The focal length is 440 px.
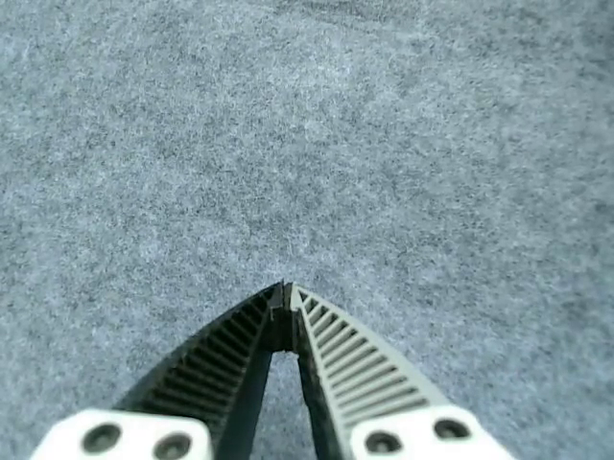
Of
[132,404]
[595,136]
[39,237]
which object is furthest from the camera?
[39,237]

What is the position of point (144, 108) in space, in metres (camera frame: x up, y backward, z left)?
(0.044, -0.164, 0.058)

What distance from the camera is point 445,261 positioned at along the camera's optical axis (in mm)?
134

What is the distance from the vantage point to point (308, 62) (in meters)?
0.157

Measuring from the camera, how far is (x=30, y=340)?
0.495ft

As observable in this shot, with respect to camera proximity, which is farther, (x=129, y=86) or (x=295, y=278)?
(x=129, y=86)

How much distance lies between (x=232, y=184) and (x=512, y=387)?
0.356 feet

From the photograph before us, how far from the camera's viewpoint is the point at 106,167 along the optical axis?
16.1cm

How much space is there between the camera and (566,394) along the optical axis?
12.9cm

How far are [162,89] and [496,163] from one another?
0.121m

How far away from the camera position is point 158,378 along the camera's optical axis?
0.088 meters

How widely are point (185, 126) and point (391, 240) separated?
0.276ft

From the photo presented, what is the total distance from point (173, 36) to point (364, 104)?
7.9cm

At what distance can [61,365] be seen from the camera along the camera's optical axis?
0.146m

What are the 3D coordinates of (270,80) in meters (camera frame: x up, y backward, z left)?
(0.052, -0.157, 0.011)

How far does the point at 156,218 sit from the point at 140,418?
88 millimetres

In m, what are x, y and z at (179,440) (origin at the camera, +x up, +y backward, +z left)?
(-0.035, -0.072, 0.020)

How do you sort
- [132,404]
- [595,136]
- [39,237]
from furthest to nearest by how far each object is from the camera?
[39,237]
[595,136]
[132,404]

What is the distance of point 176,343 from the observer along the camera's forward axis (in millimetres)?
142

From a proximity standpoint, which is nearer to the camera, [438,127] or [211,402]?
[211,402]

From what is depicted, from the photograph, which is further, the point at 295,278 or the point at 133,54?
the point at 133,54

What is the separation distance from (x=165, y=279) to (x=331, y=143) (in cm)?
7.3

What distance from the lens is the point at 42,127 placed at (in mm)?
169
